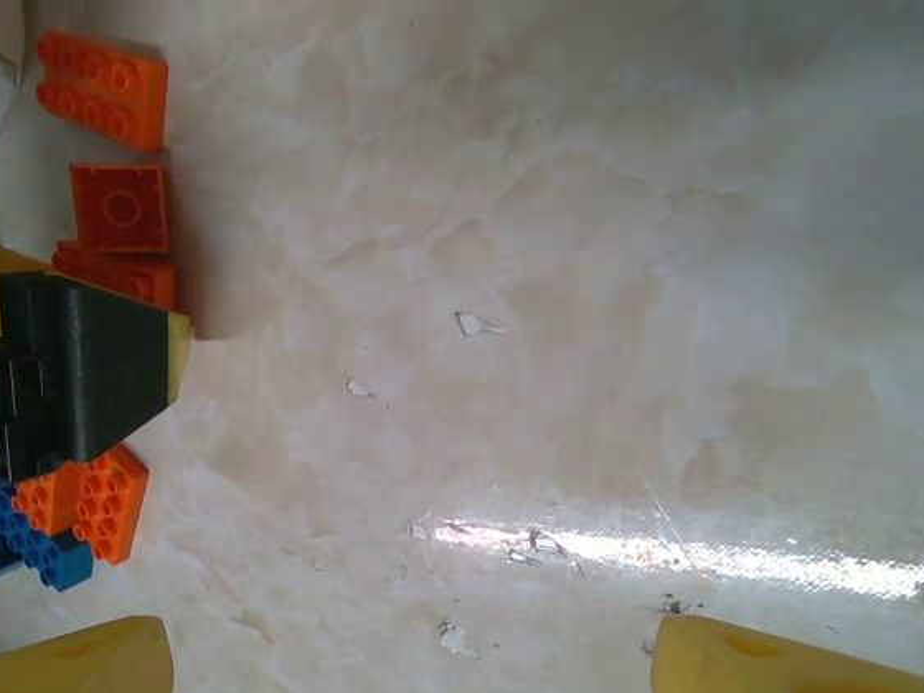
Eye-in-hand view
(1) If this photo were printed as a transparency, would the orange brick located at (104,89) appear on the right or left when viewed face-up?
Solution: left
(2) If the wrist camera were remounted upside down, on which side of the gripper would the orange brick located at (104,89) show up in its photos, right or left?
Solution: right
